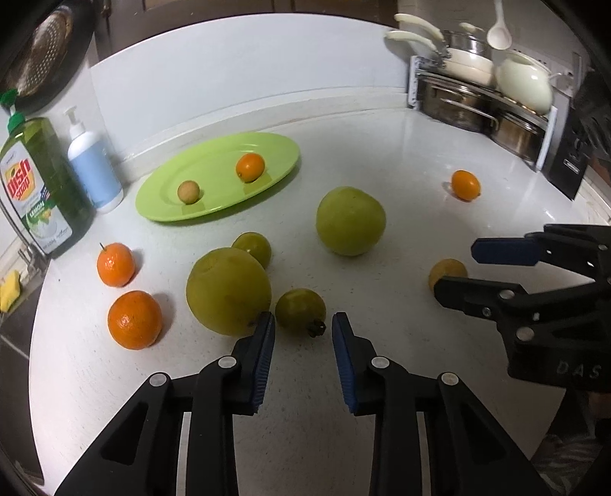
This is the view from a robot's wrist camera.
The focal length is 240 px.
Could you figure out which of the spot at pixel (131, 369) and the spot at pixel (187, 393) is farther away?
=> the spot at pixel (131, 369)
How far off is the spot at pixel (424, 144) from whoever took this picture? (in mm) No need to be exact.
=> 328 millimetres
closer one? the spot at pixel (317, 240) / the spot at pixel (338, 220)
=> the spot at pixel (338, 220)
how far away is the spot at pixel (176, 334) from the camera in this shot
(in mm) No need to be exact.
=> 140 millimetres
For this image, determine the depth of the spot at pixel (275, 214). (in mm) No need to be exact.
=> 216 millimetres
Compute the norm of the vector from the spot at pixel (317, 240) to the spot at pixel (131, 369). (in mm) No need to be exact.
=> 178 millimetres
